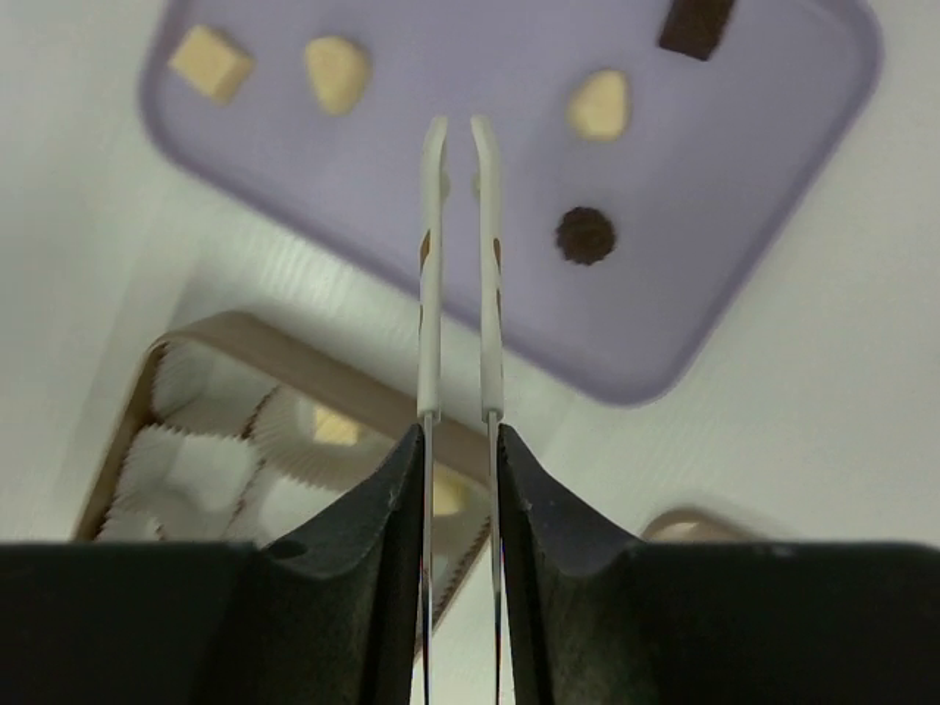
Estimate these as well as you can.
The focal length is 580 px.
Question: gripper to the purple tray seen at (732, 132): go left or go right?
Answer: Right

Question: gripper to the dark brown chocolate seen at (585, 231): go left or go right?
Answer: Right

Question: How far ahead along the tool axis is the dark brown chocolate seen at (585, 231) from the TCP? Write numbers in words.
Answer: Fifteen centimetres

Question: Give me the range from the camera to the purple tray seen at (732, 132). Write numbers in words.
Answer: Twenty-eight centimetres

